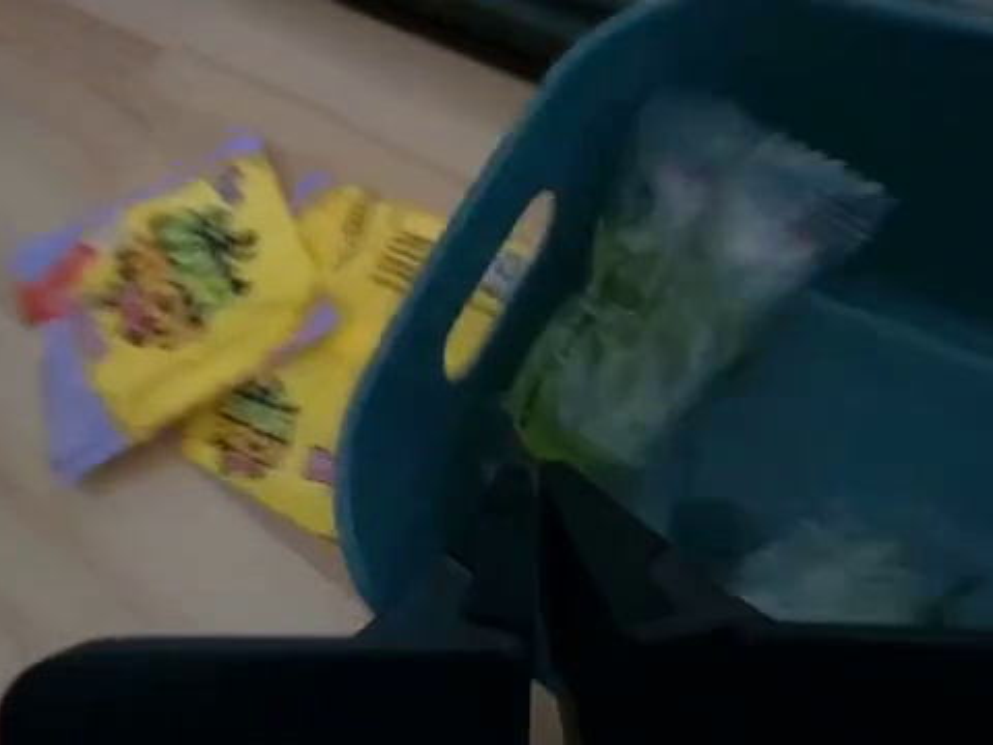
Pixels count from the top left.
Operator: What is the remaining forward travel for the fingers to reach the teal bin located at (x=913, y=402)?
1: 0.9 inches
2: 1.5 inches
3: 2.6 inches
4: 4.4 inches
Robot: 1
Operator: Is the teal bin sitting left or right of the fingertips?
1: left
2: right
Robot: 2
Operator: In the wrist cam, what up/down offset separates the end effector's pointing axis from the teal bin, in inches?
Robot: up by 0.2 inches
